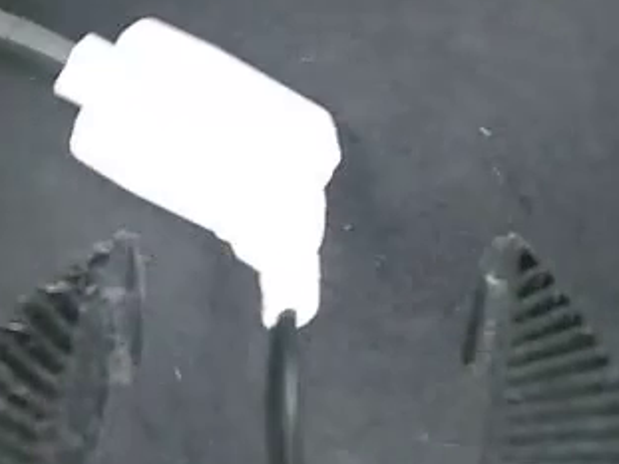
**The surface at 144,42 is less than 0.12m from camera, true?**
no

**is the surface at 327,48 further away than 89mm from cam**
yes

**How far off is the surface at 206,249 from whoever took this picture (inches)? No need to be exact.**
9in

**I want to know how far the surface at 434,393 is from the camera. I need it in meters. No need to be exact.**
0.24m

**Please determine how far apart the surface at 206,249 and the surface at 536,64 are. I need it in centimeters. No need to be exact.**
9cm

